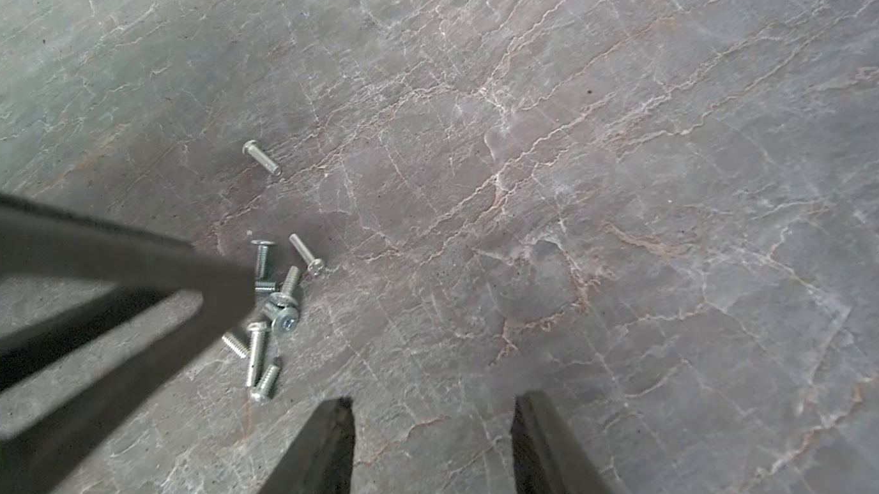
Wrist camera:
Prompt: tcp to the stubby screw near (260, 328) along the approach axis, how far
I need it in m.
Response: about 0.074 m

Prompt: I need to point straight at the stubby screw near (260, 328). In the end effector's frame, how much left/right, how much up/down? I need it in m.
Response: left 0.074 m, down 0.042 m

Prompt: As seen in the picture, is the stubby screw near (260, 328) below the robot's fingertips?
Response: no

